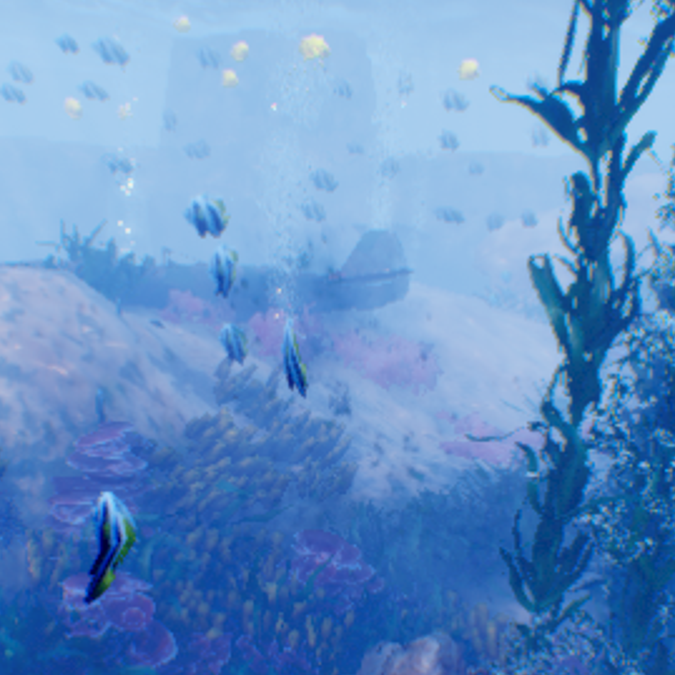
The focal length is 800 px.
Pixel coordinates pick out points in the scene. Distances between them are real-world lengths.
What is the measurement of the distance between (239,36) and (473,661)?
34.6 metres

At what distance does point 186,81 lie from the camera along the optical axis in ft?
128

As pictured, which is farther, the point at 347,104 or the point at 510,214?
the point at 347,104

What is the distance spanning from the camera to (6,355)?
11.3 metres

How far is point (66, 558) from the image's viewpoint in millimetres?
9513

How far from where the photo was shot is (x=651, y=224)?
28207mm

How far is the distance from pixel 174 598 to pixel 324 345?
1010 cm

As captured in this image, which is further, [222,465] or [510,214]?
[510,214]

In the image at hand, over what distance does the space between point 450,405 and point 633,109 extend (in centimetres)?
1402

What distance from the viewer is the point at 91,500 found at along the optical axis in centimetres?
1019

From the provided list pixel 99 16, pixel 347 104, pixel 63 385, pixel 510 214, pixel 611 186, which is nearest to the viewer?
pixel 611 186

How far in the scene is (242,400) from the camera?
14406 mm

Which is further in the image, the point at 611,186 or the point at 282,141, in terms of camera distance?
the point at 282,141

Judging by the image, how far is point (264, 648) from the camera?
919 cm

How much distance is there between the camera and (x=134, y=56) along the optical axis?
66.7 metres

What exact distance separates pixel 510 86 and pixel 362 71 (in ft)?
115

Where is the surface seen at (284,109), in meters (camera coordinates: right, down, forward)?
(-2.37, -9.83, 37.86)

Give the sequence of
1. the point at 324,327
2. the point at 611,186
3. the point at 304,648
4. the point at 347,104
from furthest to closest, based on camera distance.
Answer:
the point at 347,104, the point at 324,327, the point at 304,648, the point at 611,186

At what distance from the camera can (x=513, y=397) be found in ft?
68.1

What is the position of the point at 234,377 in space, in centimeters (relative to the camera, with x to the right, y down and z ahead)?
(-193, 84, 1507)

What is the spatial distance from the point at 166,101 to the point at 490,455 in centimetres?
2880

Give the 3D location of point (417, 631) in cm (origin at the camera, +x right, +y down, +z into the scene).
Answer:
(101, 371, 963)

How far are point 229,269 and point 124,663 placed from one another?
4373 millimetres
